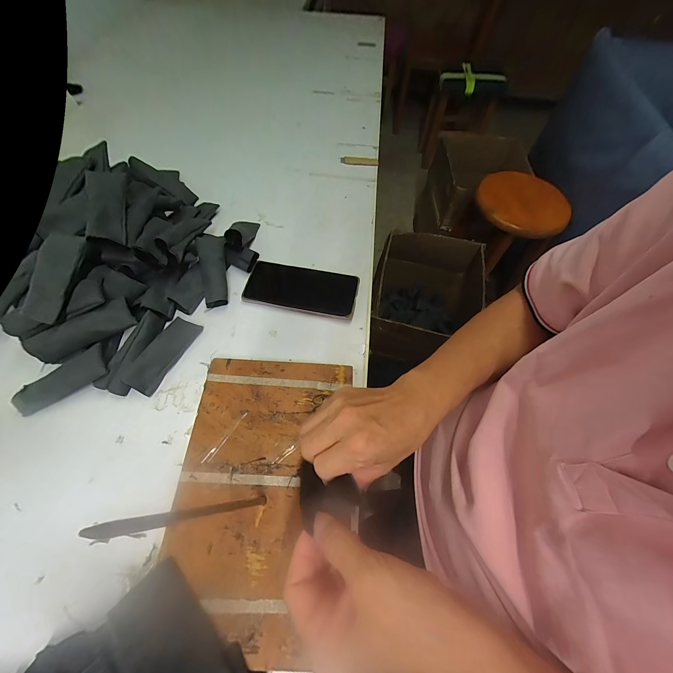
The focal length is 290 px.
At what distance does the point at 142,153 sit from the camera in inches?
32.75

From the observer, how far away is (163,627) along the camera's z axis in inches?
9.47

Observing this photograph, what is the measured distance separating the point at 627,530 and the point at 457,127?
1.982 meters

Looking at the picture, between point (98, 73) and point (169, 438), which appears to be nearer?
point (169, 438)

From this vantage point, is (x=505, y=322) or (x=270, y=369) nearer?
(x=505, y=322)

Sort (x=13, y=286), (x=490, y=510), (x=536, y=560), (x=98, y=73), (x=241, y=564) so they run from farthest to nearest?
(x=98, y=73)
(x=13, y=286)
(x=241, y=564)
(x=490, y=510)
(x=536, y=560)

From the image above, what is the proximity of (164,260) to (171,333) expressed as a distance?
96 millimetres

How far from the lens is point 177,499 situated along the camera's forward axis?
28.9 centimetres

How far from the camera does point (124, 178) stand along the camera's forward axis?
36.3cm

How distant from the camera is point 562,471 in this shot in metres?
0.190

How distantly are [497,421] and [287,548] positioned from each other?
228mm

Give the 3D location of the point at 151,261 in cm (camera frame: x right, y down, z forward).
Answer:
(-22.7, -9.2, 35.5)

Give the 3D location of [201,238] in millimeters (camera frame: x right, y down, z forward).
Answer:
(-198, -143, 423)

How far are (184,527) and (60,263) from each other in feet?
1.025

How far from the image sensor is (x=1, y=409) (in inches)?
13.20

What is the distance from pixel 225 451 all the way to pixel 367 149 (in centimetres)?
62.1

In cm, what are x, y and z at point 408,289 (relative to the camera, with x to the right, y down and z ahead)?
(26.6, -17.3, 107.0)

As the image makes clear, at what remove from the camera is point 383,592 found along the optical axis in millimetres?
157

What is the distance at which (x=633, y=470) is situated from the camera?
16.1 cm

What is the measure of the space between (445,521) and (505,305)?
0.231 meters

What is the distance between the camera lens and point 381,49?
2.631 feet

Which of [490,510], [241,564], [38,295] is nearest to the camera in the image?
[490,510]

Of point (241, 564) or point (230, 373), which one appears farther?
point (230, 373)
